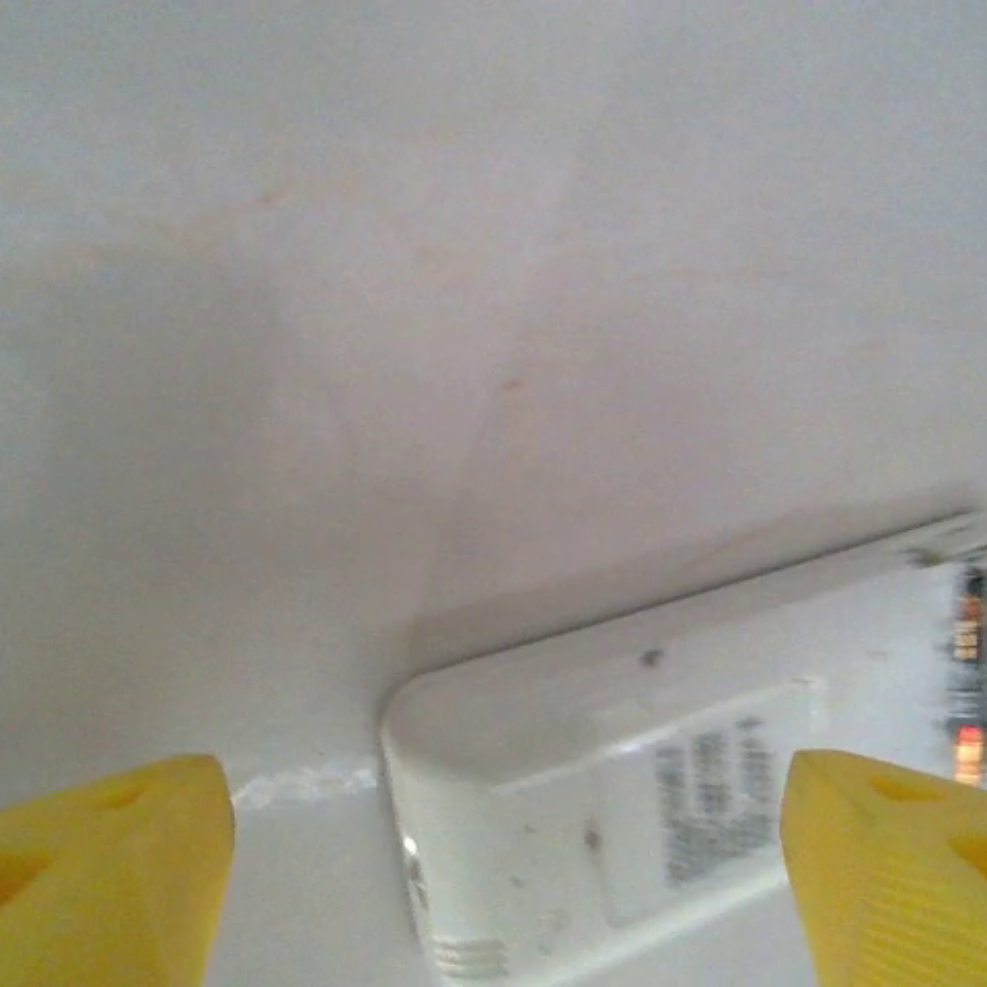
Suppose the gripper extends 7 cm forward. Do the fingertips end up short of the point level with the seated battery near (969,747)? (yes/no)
No.
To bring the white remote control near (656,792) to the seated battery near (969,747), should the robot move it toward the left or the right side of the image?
right
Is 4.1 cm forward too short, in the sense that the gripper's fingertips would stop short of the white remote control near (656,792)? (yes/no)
No.
